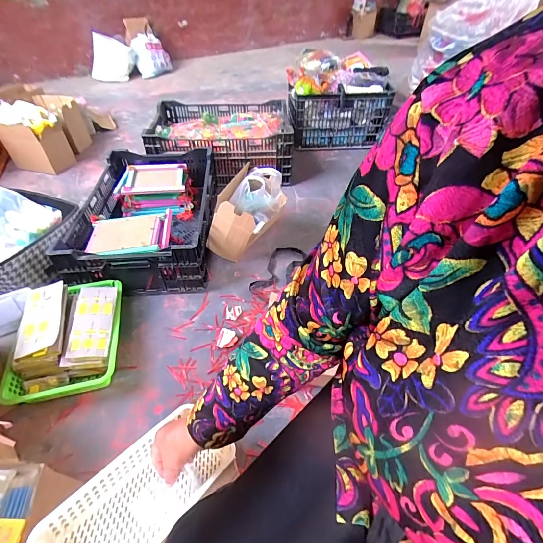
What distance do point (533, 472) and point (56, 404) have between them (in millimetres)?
900

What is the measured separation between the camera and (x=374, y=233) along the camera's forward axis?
0.200m

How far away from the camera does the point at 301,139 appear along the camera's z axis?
5.478 feet

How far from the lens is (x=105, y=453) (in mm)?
671

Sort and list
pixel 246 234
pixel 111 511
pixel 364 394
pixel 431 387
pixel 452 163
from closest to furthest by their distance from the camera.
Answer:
1. pixel 452 163
2. pixel 431 387
3. pixel 364 394
4. pixel 111 511
5. pixel 246 234

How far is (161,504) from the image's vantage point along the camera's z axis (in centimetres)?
48.6

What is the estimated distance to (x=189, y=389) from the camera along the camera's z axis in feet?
2.552

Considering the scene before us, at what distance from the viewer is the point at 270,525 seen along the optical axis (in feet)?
0.870

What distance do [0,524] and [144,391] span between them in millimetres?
367

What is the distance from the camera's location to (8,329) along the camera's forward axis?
90.0 cm

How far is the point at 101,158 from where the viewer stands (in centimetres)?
164.8

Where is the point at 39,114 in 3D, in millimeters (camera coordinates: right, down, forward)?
(-1052, -710, 1445)

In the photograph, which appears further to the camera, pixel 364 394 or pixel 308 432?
pixel 308 432

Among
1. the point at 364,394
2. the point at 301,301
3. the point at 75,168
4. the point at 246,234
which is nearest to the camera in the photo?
the point at 364,394

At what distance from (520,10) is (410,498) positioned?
201.3cm

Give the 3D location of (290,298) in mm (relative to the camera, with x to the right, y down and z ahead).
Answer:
(19, 27, 325)

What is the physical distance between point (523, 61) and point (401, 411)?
0.585ft

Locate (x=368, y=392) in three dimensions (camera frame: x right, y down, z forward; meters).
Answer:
(0.065, 0.082, 0.215)

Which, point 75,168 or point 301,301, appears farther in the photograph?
point 75,168

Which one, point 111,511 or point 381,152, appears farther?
point 111,511

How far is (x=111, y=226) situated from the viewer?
96.0 centimetres

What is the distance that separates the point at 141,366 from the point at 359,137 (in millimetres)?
1504
